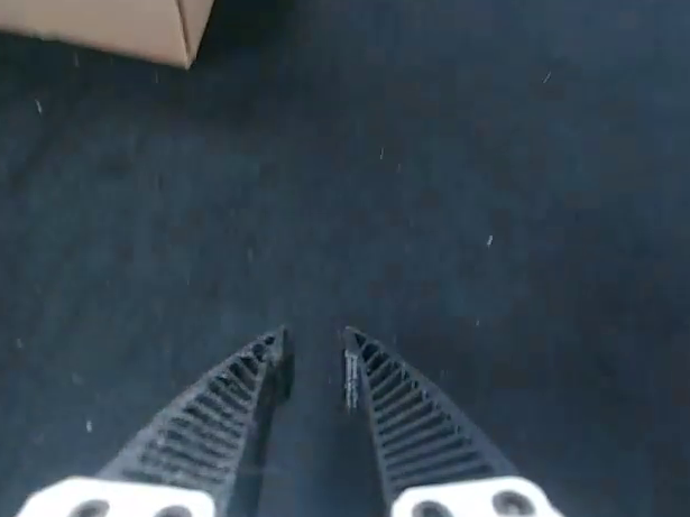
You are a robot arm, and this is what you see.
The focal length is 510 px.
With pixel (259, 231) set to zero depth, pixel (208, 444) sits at -8.5cm.
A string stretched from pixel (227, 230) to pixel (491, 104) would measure 11.2cm.
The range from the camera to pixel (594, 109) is 20.2cm.
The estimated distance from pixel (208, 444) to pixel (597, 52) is 21.2cm.
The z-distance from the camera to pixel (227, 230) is 17.3cm.
